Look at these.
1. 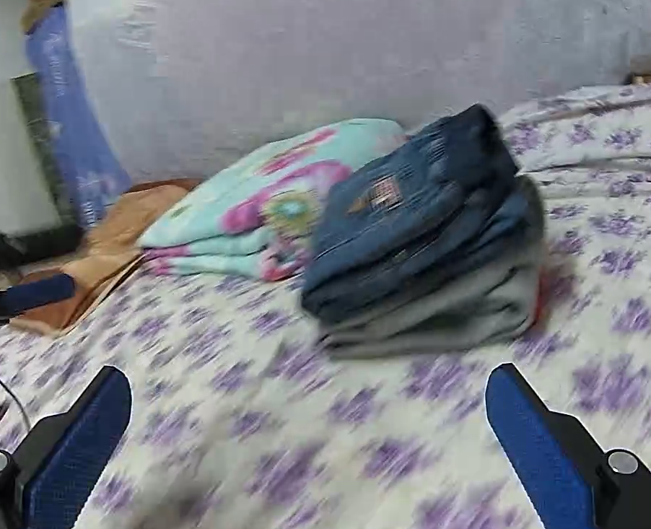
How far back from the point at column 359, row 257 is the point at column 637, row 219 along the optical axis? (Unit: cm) 7.6
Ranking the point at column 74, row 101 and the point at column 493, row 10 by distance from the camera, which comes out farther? point at column 74, row 101
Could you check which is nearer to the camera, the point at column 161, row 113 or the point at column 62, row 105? point at column 161, row 113
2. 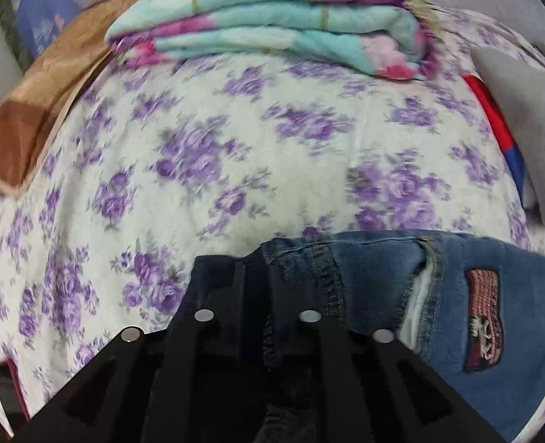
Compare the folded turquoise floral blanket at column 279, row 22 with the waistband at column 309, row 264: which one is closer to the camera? waistband
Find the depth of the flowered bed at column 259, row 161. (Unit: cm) 15.3
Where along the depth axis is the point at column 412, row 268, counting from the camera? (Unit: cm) 10.3
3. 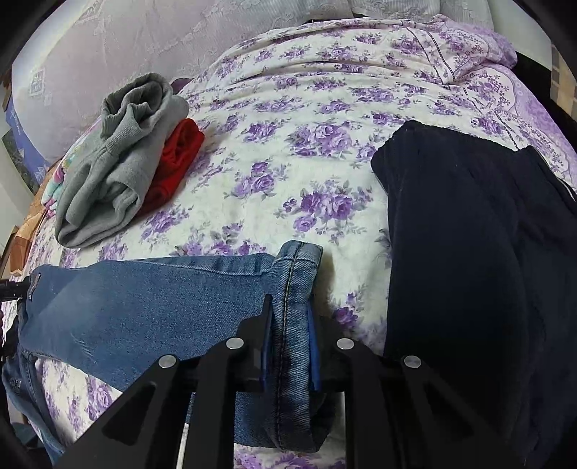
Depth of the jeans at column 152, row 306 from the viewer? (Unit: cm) 12.9
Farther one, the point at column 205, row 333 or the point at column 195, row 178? point at column 195, row 178
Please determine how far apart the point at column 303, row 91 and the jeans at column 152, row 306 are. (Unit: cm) 35.8
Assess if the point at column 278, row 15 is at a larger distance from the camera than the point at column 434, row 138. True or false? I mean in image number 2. True.
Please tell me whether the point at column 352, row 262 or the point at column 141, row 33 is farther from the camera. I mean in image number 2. point at column 141, row 33
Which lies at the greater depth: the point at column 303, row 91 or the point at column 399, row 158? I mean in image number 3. point at column 303, row 91
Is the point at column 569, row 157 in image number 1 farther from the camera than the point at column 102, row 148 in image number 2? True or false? True.
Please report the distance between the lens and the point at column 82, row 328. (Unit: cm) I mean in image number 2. 10.8
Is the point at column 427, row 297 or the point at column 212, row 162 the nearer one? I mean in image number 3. point at column 427, row 297
